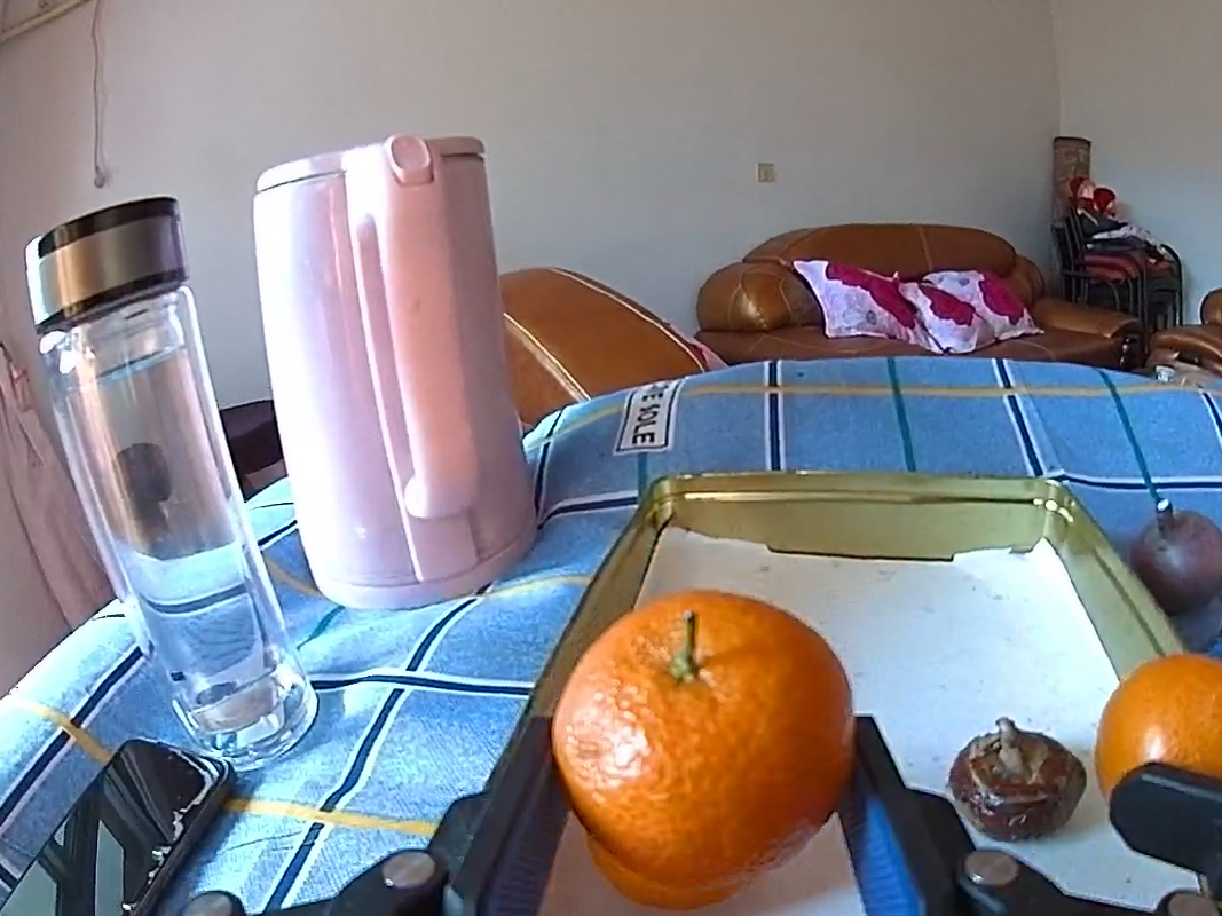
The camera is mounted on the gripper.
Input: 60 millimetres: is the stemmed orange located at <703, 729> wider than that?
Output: No
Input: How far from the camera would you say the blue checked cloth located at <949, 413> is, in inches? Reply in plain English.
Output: The estimated depth of the blue checked cloth located at <949, 413> from the camera is 16.0 inches.
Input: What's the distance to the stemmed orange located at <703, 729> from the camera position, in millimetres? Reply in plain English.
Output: The distance between the lens and the stemmed orange located at <703, 729> is 91 millimetres.
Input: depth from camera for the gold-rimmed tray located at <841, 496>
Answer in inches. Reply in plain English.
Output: From where the picture was taken, the gold-rimmed tray located at <841, 496> is about 12.8 inches away.
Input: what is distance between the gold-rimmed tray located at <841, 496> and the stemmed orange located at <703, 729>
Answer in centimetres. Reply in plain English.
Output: A straight line from the gold-rimmed tray located at <841, 496> to the stemmed orange located at <703, 729> would be 24.8 centimetres long.
